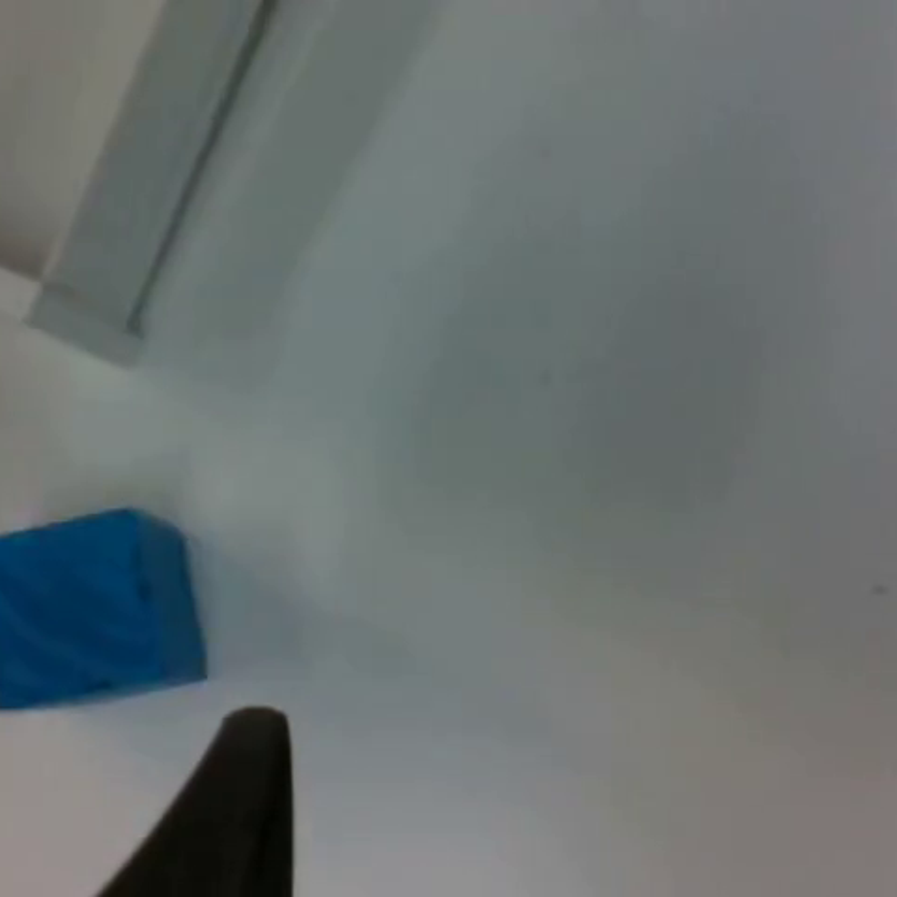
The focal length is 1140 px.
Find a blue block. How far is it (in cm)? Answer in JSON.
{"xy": [86, 608], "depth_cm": 31.7}
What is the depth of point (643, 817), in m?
0.330
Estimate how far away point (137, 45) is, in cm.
40.8
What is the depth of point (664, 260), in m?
0.367
